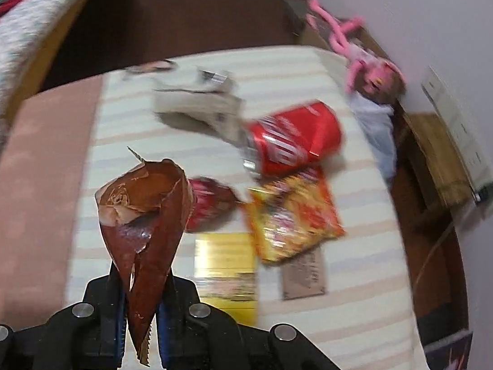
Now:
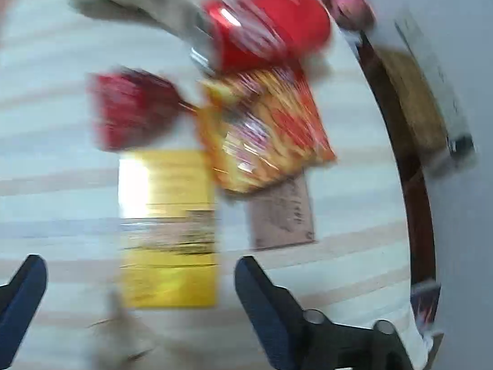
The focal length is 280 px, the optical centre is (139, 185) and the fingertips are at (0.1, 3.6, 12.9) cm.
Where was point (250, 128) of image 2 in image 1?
[281, 217]
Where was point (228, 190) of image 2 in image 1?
[265, 259]
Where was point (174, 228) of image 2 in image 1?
[227, 284]
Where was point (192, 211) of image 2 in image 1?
[240, 273]
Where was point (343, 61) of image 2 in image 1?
[356, 152]
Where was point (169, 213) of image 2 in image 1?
[224, 274]
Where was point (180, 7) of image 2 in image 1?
[236, 123]
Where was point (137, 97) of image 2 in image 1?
[206, 197]
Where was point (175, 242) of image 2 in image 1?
[228, 293]
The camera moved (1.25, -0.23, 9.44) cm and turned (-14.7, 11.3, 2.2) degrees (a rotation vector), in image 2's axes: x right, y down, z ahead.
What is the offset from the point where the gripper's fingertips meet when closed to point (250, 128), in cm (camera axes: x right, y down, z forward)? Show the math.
Same point in image 1: (281, 217)
Lens distortion: too large to triangulate
Depth ≈ 17.2 cm
Right of the camera ≈ 7.3 cm
Down from the camera ≈ -3.7 cm
From the fingertips = (right, down, depth) − fingertips = (7.3, -3.7, 17.2) − (0.1, 3.6, 12.9) = (7.2, -7.3, 4.3) cm
Between the fingers? no
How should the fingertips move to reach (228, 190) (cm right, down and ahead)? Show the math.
Same point in image 1: (265, 259)
Lens distortion: too large to triangulate
Depth ≈ 17.3 cm
Right of the camera ≈ 5.7 cm
Down from the camera ≈ 0.4 cm
From the fingertips = (right, down, depth) − fingertips = (5.7, 0.4, 17.3) − (0.1, 3.6, 12.9) = (5.6, -3.2, 4.4) cm
Between the fingers? no
